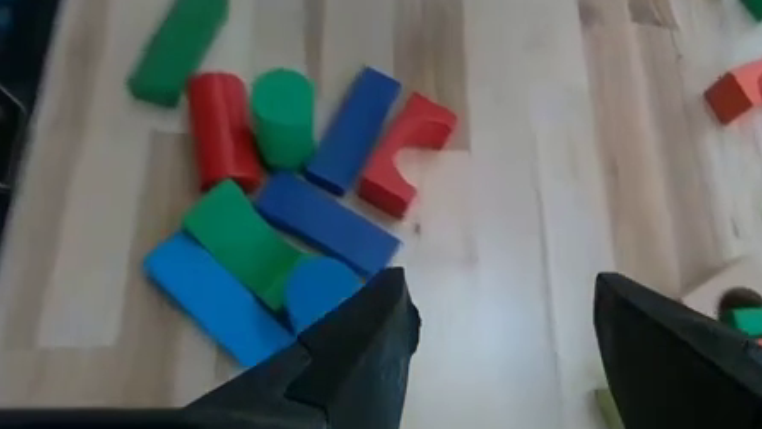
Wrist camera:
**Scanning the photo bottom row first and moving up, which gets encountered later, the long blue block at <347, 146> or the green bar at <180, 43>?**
The green bar

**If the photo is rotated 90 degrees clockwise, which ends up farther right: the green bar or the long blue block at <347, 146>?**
The green bar

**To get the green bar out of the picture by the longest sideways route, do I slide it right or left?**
Right

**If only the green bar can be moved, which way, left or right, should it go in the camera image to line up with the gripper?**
Right

